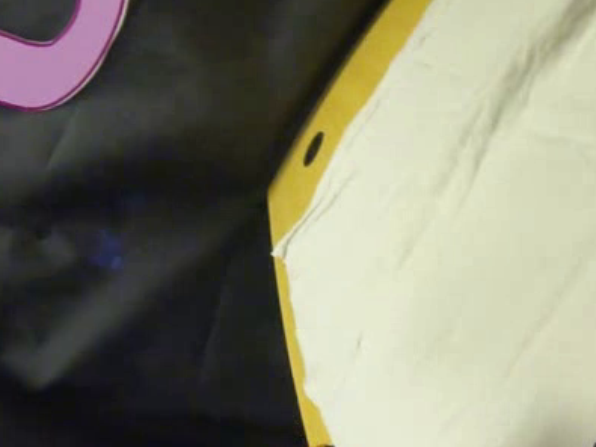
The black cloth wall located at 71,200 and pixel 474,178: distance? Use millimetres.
589 millimeters.

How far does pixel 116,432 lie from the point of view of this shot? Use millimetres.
690 millimeters.

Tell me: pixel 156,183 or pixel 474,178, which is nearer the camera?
Pixel 474,178.

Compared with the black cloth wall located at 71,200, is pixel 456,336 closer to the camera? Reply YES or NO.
YES.

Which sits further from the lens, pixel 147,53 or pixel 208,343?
Pixel 208,343.

